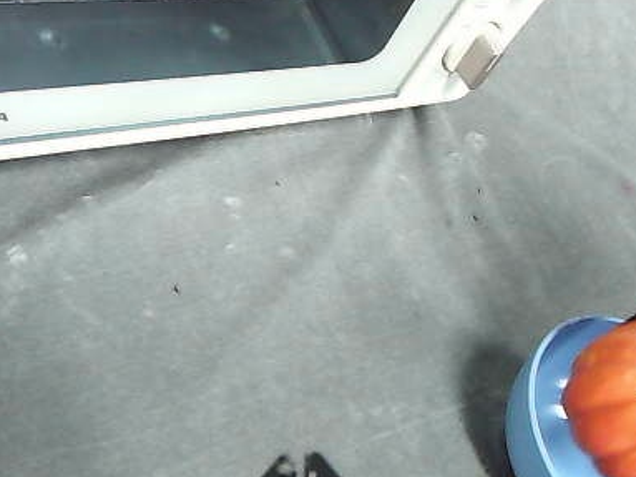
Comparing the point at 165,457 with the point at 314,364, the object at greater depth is the point at 314,364.
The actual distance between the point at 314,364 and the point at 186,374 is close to 0.070 metres.
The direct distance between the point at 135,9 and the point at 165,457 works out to 0.258 metres.
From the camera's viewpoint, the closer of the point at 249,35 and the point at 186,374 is the point at 186,374.
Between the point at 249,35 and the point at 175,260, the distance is 0.160 metres.
